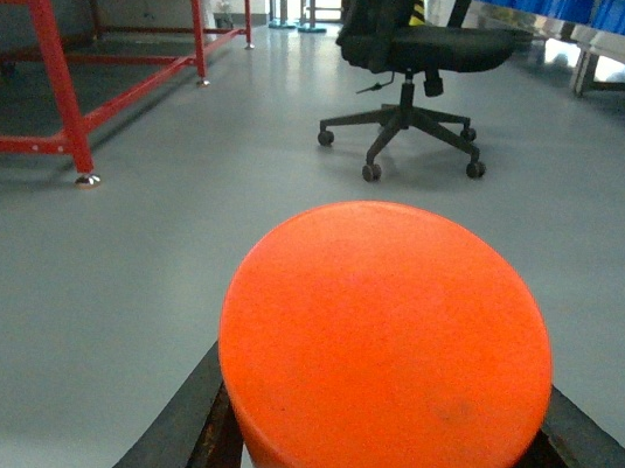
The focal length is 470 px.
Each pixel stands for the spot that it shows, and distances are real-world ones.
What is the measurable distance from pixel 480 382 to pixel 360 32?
164.9 cm

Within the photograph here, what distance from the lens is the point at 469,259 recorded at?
6.8 centimetres

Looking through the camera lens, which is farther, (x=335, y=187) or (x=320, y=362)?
(x=335, y=187)

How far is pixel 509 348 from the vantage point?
63 millimetres

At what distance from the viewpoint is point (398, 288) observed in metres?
0.065

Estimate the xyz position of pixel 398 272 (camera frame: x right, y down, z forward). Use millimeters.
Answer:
(12, 5, 67)

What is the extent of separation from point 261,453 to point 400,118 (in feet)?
5.651

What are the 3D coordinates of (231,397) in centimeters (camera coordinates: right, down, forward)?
(-1.1, 2.2, 6.2)

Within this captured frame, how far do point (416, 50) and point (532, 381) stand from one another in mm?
1488

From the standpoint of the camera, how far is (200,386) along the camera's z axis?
2.87 inches

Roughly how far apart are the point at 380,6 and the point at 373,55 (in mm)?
162

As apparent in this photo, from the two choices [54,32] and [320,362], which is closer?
[320,362]

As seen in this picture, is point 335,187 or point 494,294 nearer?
point 494,294

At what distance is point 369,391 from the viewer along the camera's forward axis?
6.0cm

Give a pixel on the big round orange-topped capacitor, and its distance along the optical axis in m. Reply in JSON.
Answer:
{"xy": [387, 351], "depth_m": 0.062}

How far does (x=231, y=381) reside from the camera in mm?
62

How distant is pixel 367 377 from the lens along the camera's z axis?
0.199ft

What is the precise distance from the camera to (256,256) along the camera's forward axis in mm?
71
